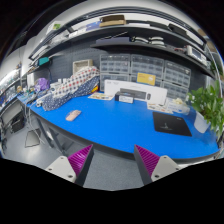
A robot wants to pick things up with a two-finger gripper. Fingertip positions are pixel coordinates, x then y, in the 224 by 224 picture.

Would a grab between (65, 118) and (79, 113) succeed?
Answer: No

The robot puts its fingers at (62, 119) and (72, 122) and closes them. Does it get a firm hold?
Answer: No

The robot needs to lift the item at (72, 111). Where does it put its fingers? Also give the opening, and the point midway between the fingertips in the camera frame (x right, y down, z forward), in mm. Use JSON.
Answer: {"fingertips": [[66, 114], [78, 116]], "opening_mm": 86, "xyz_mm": [-228, 23, 467]}

